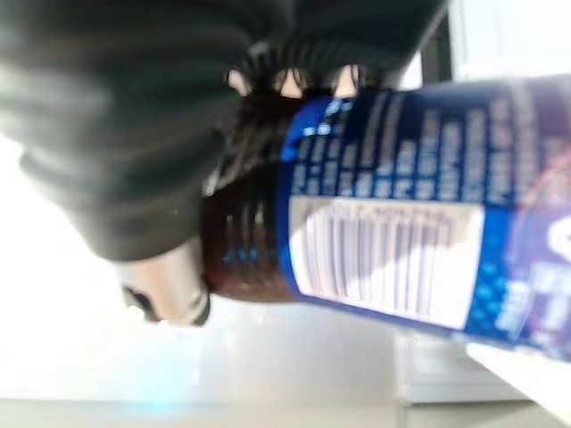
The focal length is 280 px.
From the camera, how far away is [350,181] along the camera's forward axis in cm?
7.4

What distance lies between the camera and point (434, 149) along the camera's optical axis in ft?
0.222

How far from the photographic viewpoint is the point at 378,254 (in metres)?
0.074

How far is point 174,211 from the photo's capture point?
6.8cm

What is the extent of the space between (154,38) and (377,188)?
0.184 feet

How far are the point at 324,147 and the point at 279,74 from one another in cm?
2.4

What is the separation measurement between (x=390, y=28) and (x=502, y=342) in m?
0.082

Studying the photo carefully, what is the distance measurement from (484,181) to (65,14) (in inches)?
3.21

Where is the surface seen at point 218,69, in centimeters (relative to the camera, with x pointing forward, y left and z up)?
(5.4, 1.0, 3.0)

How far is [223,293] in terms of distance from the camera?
9.5cm

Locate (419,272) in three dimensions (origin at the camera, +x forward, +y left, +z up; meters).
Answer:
(0.072, -0.037, -0.011)

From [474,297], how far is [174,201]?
2.95 inches

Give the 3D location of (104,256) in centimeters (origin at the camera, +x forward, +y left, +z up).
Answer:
(7.3, 4.4, -0.8)

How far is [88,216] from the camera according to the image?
0.209ft

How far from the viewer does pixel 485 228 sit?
63mm

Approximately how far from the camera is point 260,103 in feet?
0.267

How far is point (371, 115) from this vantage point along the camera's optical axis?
0.075 meters

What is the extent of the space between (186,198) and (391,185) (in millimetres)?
50
